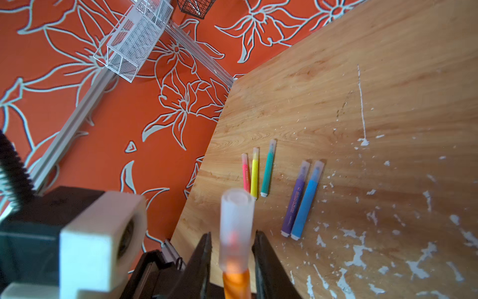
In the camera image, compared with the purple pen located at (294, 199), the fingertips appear lower.
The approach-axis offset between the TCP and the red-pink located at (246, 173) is 30 centimetres.
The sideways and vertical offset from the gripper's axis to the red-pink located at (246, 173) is 4 centimetres right and 18 centimetres down.
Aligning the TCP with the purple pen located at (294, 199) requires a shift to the right.
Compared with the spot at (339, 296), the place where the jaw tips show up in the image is higher.
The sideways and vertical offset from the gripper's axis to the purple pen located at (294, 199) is 12 centimetres right and 14 centimetres down.
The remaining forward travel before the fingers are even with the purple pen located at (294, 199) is 17 centimetres.
